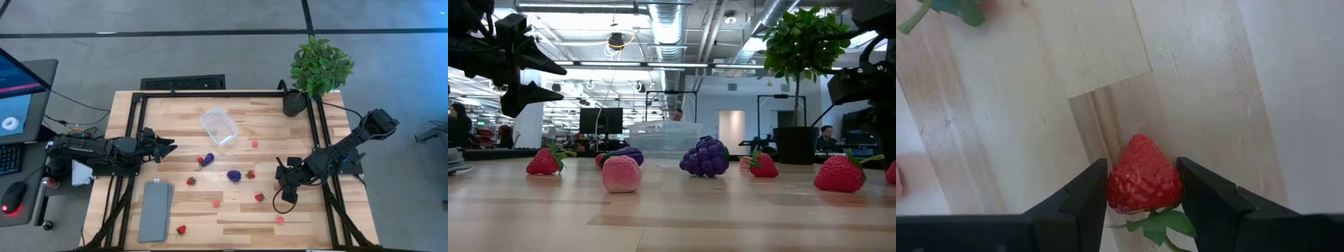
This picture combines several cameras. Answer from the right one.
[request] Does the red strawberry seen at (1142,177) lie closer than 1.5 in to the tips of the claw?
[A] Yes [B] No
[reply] [A]
